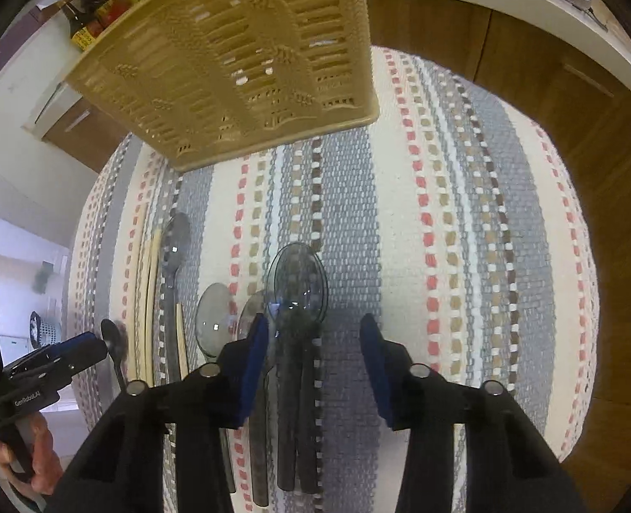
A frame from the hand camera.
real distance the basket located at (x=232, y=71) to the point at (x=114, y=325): 22.0 cm.
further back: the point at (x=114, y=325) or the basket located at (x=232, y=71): The point at (x=114, y=325).
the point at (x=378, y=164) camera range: 16.5 cm.
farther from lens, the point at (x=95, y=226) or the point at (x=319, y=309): The point at (x=95, y=226).
